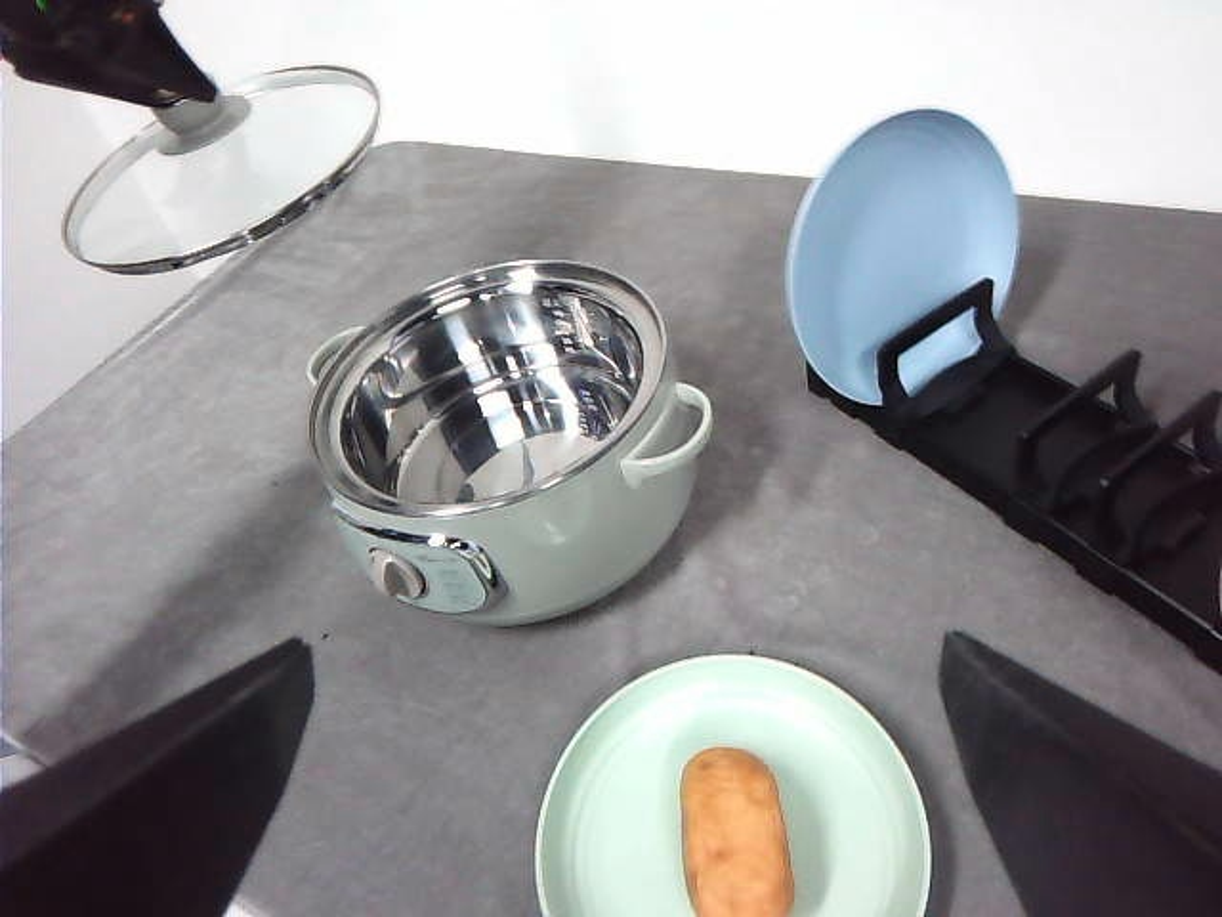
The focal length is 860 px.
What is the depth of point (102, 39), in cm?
41.6
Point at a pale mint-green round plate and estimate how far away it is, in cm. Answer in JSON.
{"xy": [608, 841], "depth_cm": 46.8}
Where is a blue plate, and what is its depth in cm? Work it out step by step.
Pixel: (909, 218)
Opposite edges: (794, 327), (1003, 166)
Apparent size = √((1003 - 794)² + (327 - 166)²) = 264 px
Real size ≈ 19.2 cm
Depth = focal length · real size / apparent size = 860 · 19.2 / 264 = 62.5 cm
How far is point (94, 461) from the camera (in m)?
0.80
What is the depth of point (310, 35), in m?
1.09
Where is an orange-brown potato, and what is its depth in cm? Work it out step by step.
Pixel: (736, 845)
Opposite edges: (684, 835), (785, 829)
Apparent size = √((785 - 684)² + (835 - 829)²) = 101 px
Real size ≈ 4.9 cm
Depth = focal length · real size / apparent size = 860 · 4.9 / 101 = 41.7 cm
